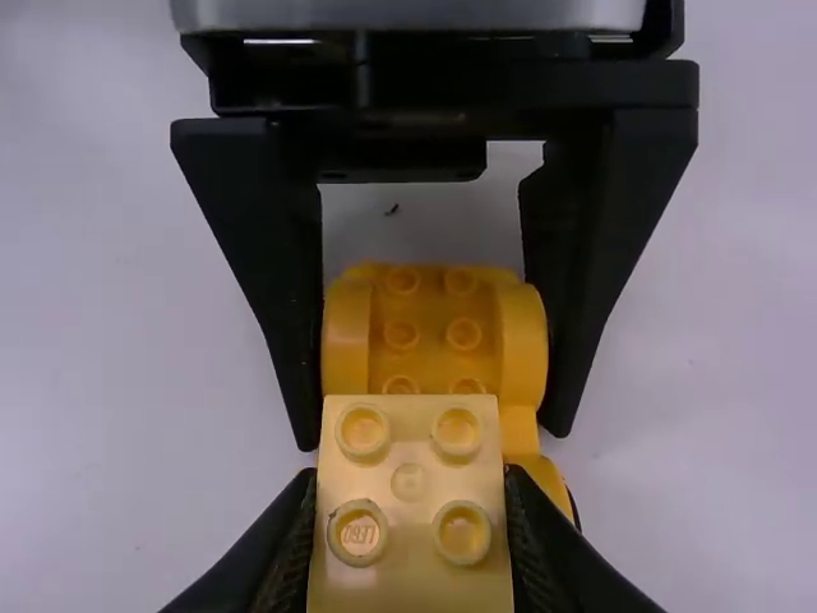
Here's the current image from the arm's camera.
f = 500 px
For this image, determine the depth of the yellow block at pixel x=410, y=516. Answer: 8.1 cm.
